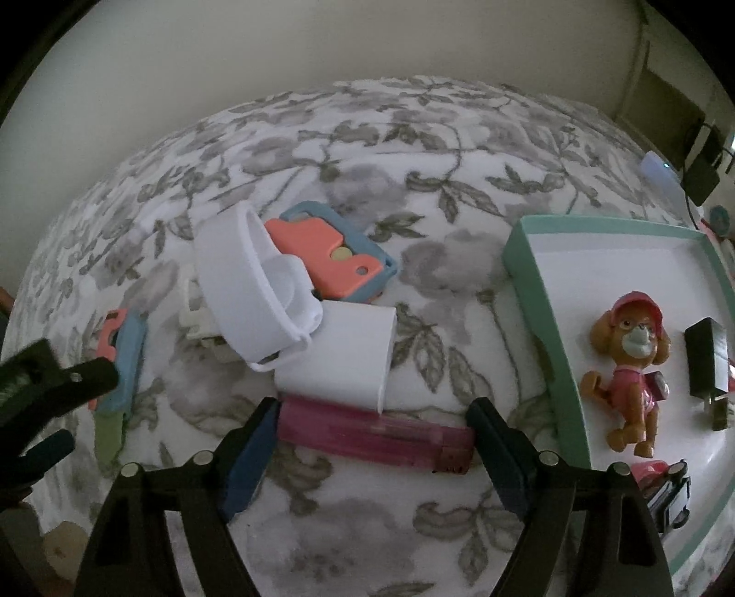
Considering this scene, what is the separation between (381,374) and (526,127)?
28.9 centimetres

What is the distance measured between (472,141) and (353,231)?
155mm

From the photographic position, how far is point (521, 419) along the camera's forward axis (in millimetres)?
114

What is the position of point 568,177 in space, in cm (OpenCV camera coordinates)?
(17.4, -12.9, 18.1)

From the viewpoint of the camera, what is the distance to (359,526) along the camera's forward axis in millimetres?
100

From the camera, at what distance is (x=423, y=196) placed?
0.558 feet

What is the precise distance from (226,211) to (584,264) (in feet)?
0.64

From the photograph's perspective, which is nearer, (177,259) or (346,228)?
(346,228)

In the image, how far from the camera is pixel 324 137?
21.1 centimetres

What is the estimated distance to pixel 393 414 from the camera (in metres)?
0.12

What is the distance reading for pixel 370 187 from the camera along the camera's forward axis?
17.2cm

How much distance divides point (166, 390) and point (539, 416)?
19.9 centimetres

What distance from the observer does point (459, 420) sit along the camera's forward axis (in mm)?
117

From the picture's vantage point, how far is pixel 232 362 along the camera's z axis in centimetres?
13.4

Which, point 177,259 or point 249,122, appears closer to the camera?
point 177,259

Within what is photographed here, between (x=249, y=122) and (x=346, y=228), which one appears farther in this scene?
(x=249, y=122)

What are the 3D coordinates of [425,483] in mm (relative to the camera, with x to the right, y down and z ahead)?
(23, 69, 106)
